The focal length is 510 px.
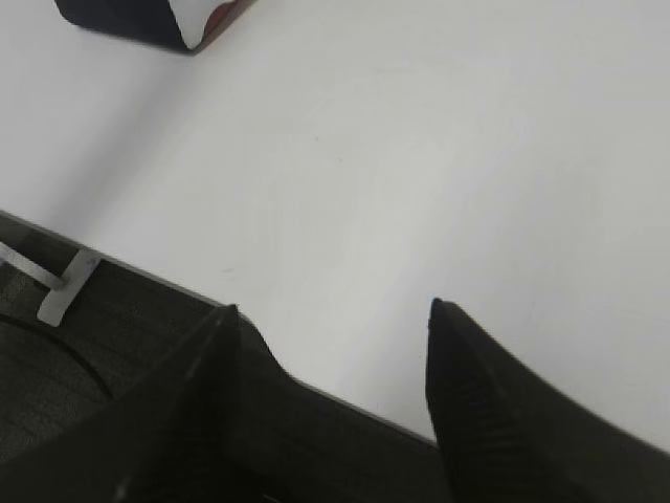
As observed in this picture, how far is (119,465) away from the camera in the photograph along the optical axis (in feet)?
0.206

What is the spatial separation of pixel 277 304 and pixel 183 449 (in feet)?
0.910

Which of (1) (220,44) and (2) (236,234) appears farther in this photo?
(1) (220,44)

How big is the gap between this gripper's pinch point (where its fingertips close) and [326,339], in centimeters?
22.6

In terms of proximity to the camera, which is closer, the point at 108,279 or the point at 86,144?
the point at 86,144

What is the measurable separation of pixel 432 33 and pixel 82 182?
32.5 centimetres

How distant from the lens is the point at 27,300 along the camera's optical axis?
1260 mm

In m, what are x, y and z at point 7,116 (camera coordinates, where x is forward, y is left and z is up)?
(0.451, 0.287, 0.100)

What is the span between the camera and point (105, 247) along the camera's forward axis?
1.268 ft

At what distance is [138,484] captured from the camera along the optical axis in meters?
0.061

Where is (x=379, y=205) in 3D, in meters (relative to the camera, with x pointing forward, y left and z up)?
(0.386, -0.032, 0.020)

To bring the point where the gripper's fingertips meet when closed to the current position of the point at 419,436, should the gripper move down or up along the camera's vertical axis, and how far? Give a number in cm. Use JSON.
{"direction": "down", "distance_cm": 9.8}

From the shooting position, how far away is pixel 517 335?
334 mm

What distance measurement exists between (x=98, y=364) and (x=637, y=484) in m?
1.284

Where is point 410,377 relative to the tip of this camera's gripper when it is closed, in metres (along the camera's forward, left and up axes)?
(0.206, -0.048, -0.067)

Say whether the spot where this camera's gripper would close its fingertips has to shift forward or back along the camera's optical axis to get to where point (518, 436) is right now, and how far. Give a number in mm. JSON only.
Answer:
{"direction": "back", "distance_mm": 51}

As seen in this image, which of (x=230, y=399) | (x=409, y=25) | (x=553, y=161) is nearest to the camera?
(x=230, y=399)

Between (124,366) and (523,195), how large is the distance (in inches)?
41.38

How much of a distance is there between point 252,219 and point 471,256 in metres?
0.163

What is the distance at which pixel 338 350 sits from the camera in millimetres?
338

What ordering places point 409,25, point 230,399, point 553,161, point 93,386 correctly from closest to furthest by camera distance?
point 230,399 < point 553,161 < point 409,25 < point 93,386

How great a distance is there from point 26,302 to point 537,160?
127.3cm

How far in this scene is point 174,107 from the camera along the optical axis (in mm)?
445

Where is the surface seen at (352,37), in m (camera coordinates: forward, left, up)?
(0.468, -0.013, 0.177)

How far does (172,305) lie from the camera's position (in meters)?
1.221

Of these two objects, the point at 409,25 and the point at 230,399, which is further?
the point at 409,25

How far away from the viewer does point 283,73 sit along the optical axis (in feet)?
1.491
